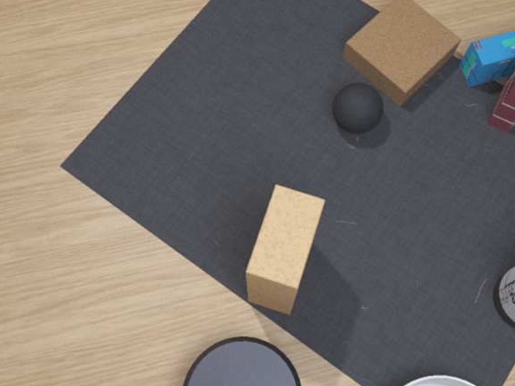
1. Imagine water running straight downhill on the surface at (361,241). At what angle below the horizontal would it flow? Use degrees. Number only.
0
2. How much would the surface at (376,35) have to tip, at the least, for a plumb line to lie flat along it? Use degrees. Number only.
90
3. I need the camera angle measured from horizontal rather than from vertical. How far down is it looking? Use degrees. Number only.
71
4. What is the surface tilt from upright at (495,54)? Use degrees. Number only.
90
